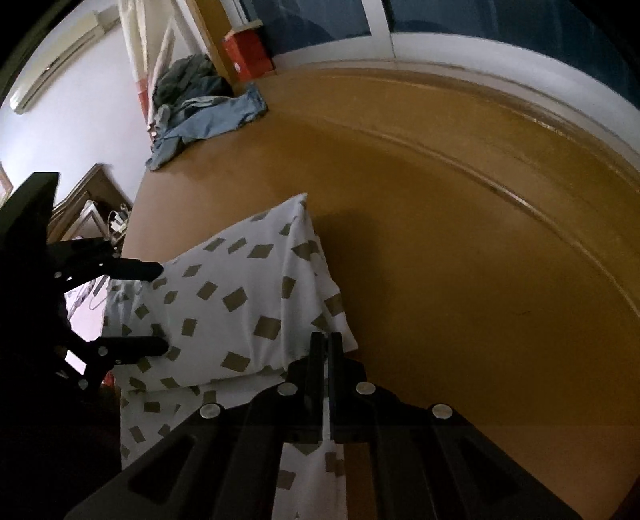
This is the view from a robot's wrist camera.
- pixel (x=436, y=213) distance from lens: 19.8cm
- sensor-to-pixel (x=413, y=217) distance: 20.4cm
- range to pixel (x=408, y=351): 14.3cm
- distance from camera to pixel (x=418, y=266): 17.5cm
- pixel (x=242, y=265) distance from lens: 15.6cm
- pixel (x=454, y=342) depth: 13.6cm
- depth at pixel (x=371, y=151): 28.1cm
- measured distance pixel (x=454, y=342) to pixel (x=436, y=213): 11.6cm
